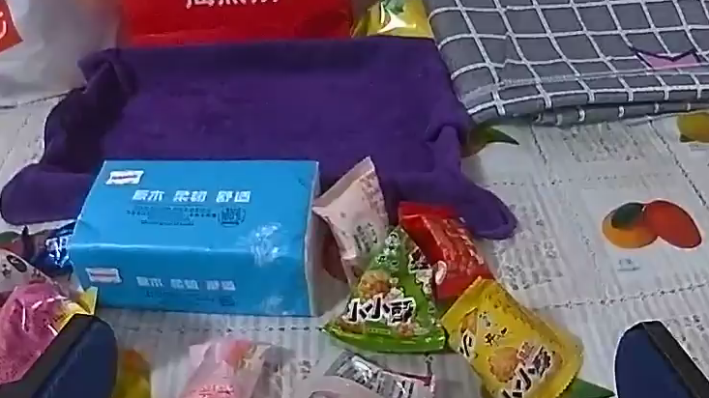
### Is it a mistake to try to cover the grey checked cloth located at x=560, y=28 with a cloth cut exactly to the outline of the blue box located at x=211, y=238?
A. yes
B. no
A

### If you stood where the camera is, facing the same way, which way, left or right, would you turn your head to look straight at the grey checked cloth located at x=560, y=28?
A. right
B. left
A

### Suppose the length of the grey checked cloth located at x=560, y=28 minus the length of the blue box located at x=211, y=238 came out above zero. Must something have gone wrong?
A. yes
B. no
B

